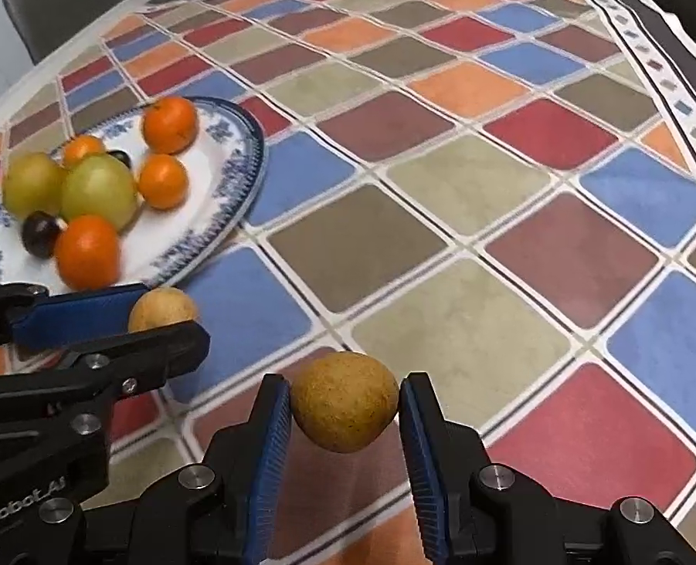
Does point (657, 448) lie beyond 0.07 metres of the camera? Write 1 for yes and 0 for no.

1

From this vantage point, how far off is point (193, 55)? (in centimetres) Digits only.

43.0

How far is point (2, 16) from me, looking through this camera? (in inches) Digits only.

33.3

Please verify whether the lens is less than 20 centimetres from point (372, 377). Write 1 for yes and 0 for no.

1

